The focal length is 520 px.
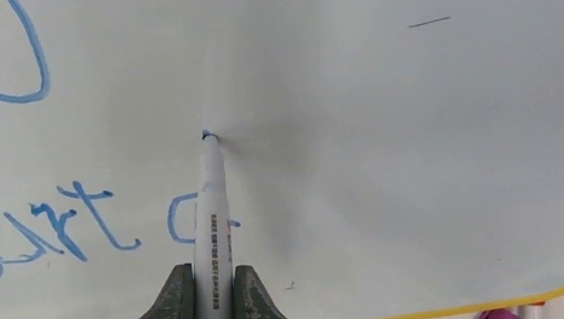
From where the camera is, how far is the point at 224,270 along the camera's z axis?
122mm

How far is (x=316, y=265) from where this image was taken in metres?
0.231

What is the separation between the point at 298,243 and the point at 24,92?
12.1cm

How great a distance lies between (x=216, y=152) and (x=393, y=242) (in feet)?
0.308

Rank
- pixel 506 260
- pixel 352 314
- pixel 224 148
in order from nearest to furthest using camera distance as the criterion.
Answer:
1. pixel 224 148
2. pixel 506 260
3. pixel 352 314

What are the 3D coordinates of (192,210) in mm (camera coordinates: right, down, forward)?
(-35, 20, 200)

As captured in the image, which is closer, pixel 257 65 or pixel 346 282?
pixel 257 65

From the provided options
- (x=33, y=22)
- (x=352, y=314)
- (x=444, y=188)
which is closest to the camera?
(x=33, y=22)

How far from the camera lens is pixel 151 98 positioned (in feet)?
0.530

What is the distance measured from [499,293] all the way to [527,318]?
0.041 metres

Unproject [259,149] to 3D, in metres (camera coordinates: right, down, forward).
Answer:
(-0.008, -0.003, 0.180)

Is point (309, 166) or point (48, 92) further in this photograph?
point (309, 166)

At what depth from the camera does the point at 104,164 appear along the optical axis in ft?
0.591

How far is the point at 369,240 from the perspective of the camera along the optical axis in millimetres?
220

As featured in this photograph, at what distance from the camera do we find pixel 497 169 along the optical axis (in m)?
0.193

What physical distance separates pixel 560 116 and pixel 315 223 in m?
0.092

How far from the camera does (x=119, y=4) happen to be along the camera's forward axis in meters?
0.139

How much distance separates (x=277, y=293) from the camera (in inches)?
9.67

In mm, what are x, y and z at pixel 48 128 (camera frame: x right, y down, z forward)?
(-77, -10, 167)

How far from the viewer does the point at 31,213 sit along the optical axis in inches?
7.71

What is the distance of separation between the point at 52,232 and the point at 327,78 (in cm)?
12.9

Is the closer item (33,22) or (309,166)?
(33,22)

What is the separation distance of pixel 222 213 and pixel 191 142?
39 millimetres
